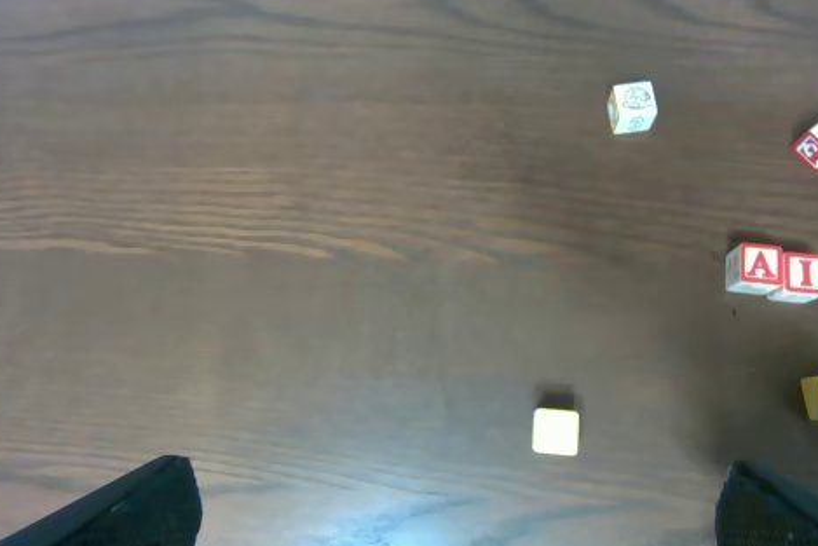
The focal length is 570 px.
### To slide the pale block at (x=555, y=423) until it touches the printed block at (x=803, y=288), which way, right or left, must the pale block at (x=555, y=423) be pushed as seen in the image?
right

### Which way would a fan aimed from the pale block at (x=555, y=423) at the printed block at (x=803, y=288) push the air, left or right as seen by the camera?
right

